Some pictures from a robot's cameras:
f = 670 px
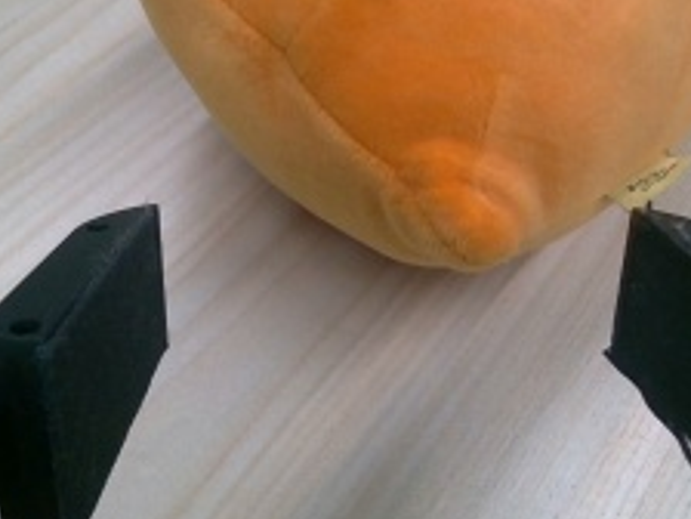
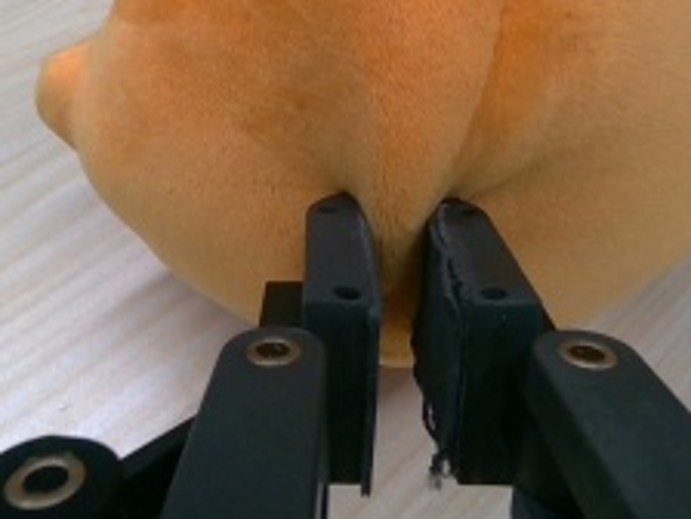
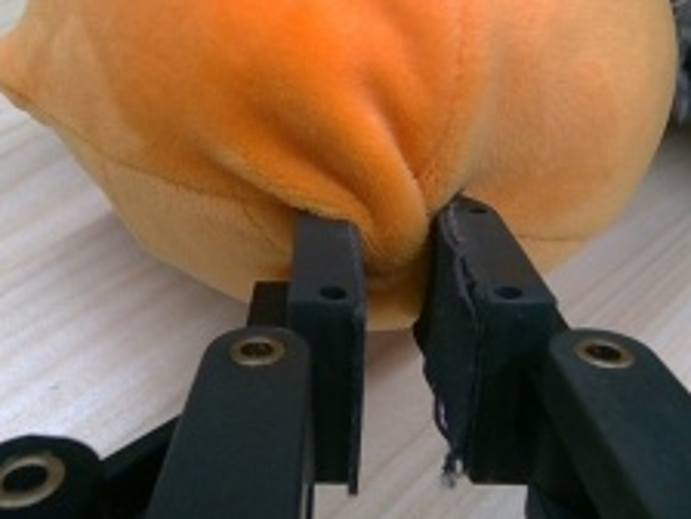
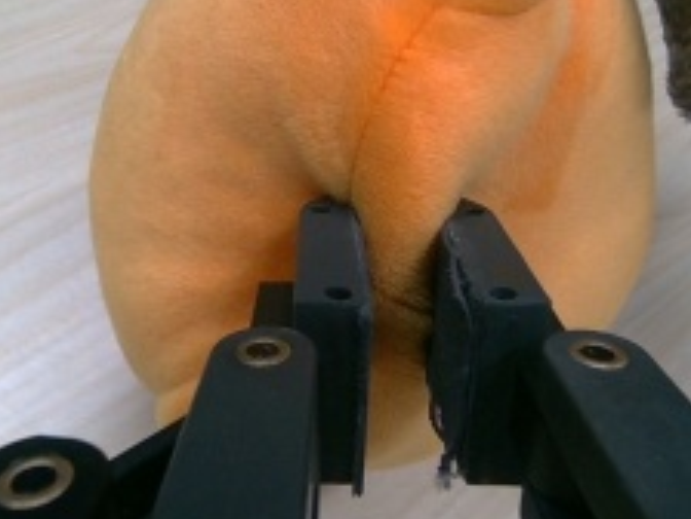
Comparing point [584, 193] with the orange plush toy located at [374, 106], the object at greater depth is point [584, 193].
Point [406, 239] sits 93mm from the camera.
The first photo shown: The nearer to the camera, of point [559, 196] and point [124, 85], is point [559, 196].
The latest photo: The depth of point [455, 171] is 90mm.
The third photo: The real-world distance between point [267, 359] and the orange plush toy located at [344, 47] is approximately 43mm.
